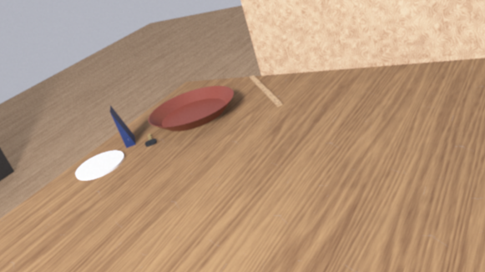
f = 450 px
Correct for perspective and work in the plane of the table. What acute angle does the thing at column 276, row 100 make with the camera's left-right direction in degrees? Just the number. 76
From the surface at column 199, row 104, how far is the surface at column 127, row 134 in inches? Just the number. 6
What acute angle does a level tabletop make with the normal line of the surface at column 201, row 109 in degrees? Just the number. 90
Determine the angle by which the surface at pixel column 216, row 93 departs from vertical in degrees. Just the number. 48
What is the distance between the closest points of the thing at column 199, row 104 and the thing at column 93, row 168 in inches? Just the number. 3
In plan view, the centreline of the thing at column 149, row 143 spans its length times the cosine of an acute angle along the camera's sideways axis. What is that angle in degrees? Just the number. 75
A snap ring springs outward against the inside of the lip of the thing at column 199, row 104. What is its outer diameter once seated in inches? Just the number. 7
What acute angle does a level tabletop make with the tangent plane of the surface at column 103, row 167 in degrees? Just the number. 0
